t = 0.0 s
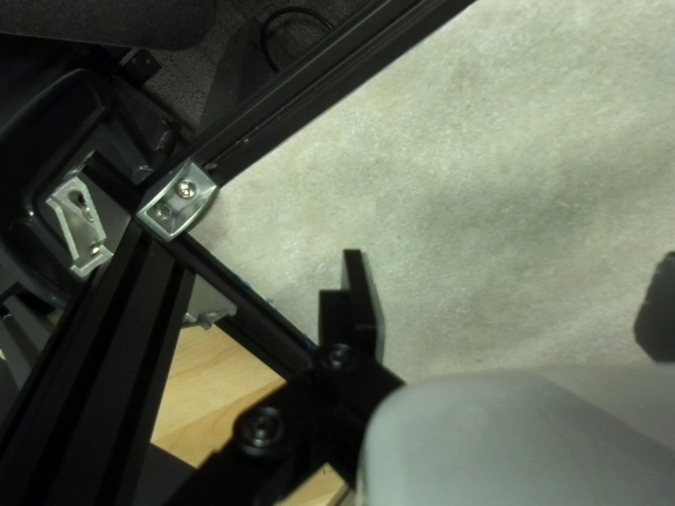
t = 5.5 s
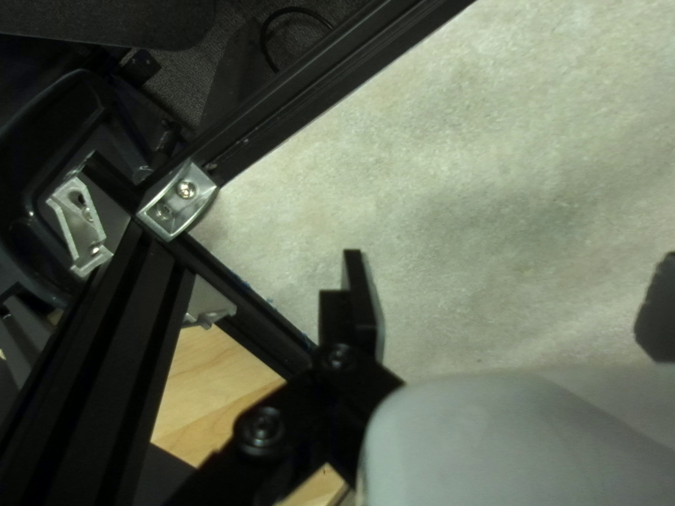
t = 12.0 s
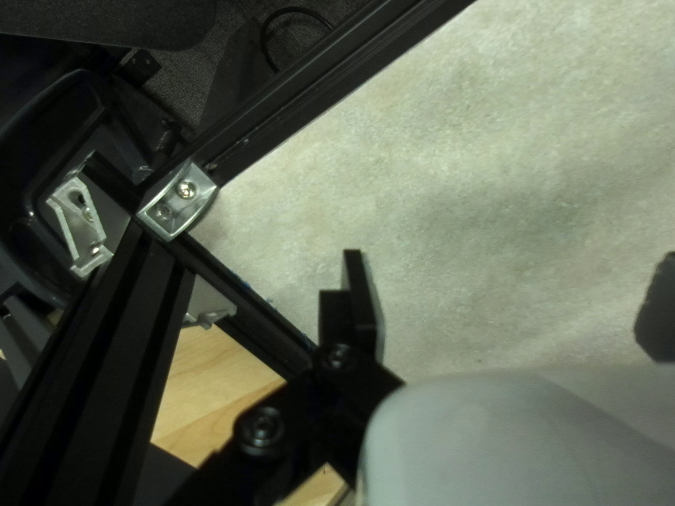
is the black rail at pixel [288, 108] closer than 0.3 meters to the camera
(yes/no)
yes
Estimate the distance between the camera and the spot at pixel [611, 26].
0.199 meters
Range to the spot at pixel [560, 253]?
0.267 meters
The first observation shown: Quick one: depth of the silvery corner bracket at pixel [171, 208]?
0.220 meters
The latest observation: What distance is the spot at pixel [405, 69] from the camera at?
0.202 meters
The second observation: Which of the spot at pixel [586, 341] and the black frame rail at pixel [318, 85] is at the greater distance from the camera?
the spot at pixel [586, 341]
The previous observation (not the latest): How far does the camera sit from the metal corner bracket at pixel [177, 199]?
0.221 meters
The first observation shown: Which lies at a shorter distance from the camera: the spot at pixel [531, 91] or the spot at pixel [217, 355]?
the spot at pixel [531, 91]
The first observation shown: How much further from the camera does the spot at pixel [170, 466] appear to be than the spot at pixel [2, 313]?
0.126 meters
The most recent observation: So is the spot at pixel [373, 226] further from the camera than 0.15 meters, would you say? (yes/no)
yes
